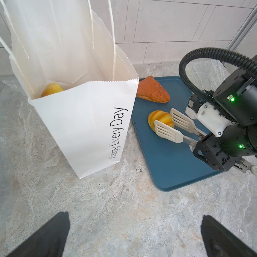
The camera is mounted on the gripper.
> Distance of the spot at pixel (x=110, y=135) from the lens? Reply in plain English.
The spot at pixel (x=110, y=135) sits 25 cm from the camera.
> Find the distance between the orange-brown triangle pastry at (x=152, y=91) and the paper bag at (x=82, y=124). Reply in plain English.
Going straight from the orange-brown triangle pastry at (x=152, y=91) to the paper bag at (x=82, y=124) covers 34 cm.
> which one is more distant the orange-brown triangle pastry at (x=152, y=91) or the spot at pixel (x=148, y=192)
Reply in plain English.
When the orange-brown triangle pastry at (x=152, y=91) and the spot at pixel (x=148, y=192) are compared by camera distance, the farther is the orange-brown triangle pastry at (x=152, y=91).
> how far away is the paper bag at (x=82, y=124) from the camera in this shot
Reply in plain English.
The depth of the paper bag at (x=82, y=124) is 19 cm.
